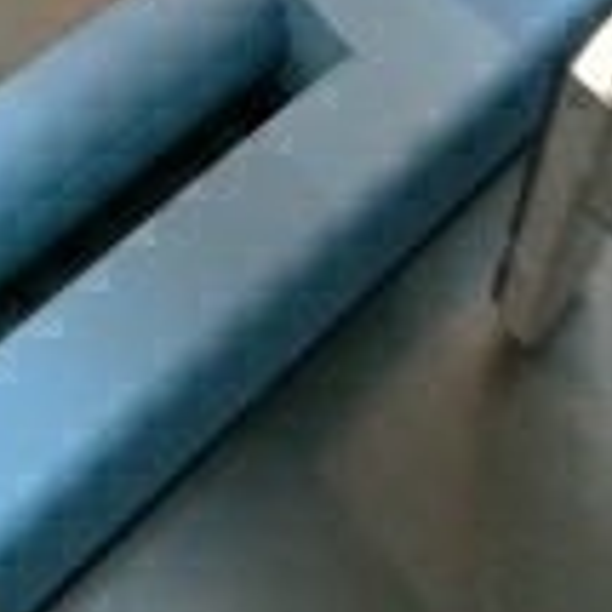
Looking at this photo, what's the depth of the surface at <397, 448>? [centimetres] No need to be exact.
Approximately 13 centimetres
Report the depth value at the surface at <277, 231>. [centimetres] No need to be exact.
Approximately 12 centimetres
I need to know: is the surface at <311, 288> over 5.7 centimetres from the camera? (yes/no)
Yes
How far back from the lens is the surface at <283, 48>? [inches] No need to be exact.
Approximately 6 inches
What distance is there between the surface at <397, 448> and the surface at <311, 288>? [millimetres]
Approximately 22 millimetres
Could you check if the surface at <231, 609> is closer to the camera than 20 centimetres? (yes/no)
Yes
